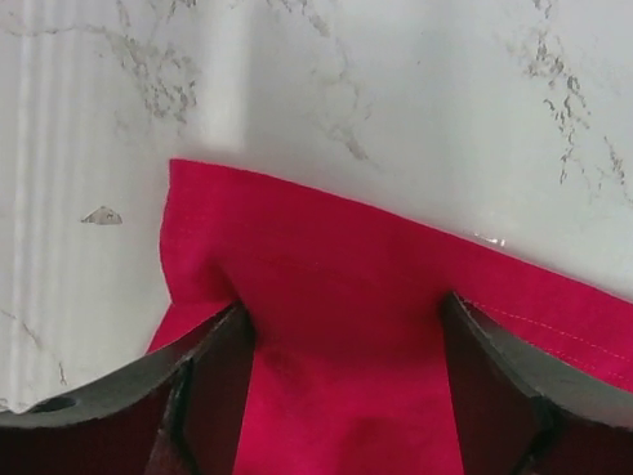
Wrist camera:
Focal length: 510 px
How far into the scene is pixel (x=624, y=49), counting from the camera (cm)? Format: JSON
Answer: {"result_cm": 12.8}
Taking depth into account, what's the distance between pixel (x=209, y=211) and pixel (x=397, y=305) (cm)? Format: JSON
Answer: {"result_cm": 6.0}
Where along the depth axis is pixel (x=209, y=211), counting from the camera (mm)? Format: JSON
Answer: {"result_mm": 143}
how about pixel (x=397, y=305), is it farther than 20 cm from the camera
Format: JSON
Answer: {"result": false}
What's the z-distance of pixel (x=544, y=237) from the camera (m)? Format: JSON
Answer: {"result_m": 0.143}
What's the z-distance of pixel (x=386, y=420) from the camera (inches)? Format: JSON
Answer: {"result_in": 6.2}
